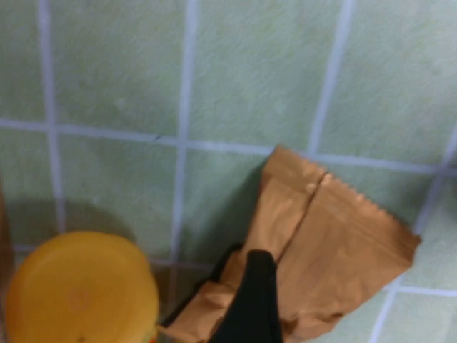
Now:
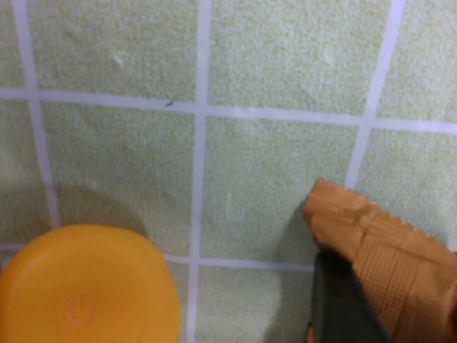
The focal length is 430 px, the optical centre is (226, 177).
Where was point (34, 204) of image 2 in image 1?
[46, 213]
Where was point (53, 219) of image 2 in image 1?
[60, 226]
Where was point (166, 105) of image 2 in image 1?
[155, 139]
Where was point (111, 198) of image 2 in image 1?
[108, 210]
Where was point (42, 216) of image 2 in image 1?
[52, 223]
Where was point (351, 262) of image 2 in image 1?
moved
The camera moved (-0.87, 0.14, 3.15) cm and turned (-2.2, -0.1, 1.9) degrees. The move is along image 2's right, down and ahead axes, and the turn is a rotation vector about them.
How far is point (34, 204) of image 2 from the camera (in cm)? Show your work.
In image 1: (46, 213)
Lens distortion: small
Corrected for the turn = (46, 213) rotated by (2.2, 0.1, -1.9) degrees = (48, 202)
Shift in x = 48 − 34 = 14 px
Pixels from centre = 48 − 226 = -178 px
Depth = (focal length × move right − pixels from centre × move ahead) ÷ shift = (430 × (-0.87) − (-178) × 3.15) ÷ 14 = (-374.1 − (-560.7)) ÷ 14 = 186.6 ÷ 14 = 13.3 cm
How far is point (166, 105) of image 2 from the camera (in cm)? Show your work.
In image 1: (155, 139)
Lens distortion: small
Corrected for the turn = (155, 139) rotated by (2.2, 0.1, -1.9) degrees = (154, 125)
Shift in y = 125 − 105 = 20 px
Pixels from centre = 125 − 177 = -52 px
Depth = (focal length × move down − pixels from centre × move ahead) ÷ shift = (430 × 0.14 − (-52) × 3.15) ÷ 20 = (60.2 − (-163.8)) ÷ 20 = 224 ÷ 20 = 11.2 cm
